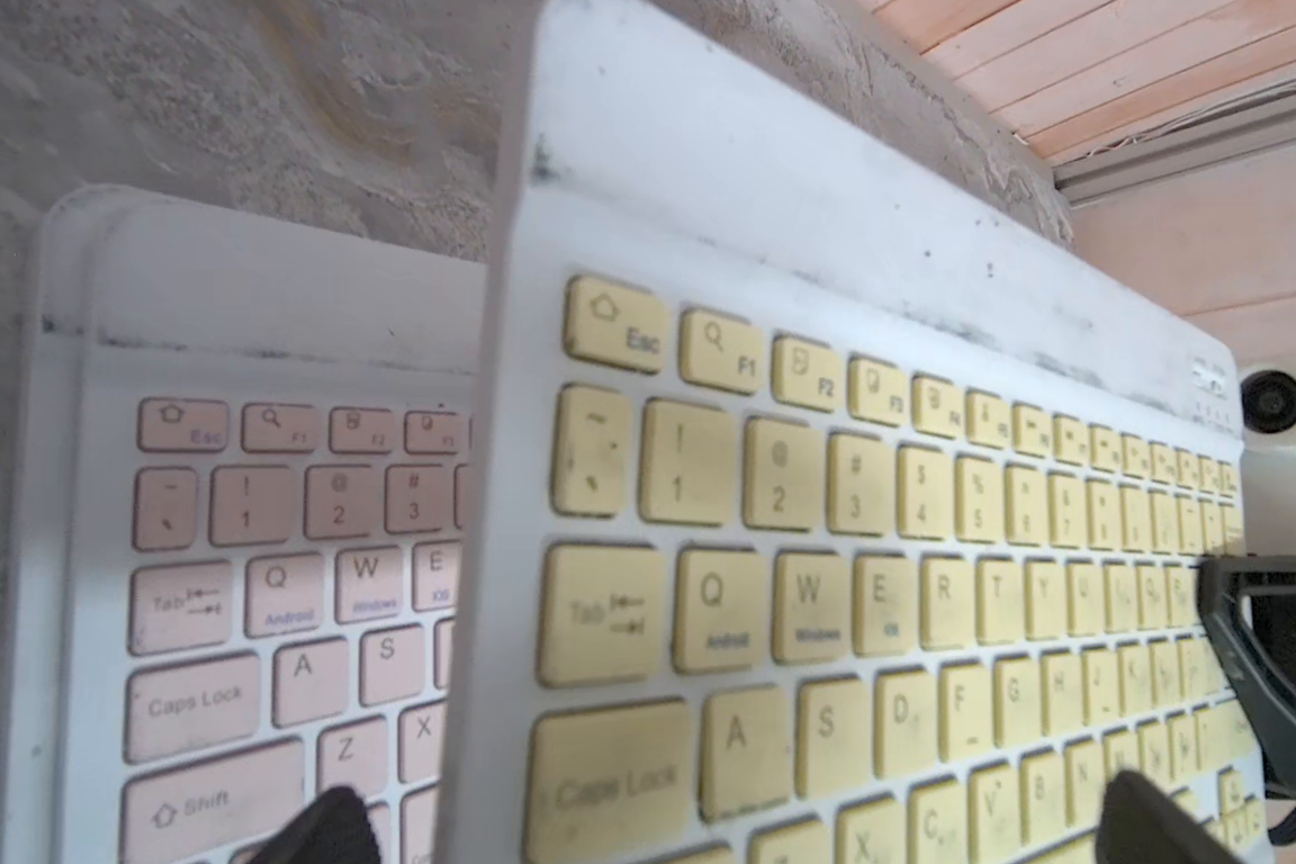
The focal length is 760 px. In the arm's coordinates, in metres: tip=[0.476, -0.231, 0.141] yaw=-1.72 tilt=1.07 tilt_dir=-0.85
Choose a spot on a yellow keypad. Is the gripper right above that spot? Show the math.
Yellow keypad: pixel (720, 347)
Going straight down, the gripper lands at: (735, 808)
Gap right in the image ≈ -0.008 m
Gap up in the image ≈ 0.054 m
Image right, in the arm's axes = (cos(yaw), sin(yaw)) = (cos(-1.72), sin(-1.72)) = (-0.149, -0.989)
Image up, in the arm's axes = (-sin(yaw), cos(yaw)) = (0.989, -0.149)
Move = gap right × image right + gap up × image up = -0.008 × (-0.149, -0.989) + 0.054 × (0.989, -0.149) = (0.055, 0.000) m
Goal = tip + move = (0.476, -0.231) + (0.055, 0.000) = (0.531, -0.231) m
Distance to move = √(0.055² + 0.000²) = 0.055 m
Lined up (within 0.02 m)? 0.055 ≥ 0.02, so no
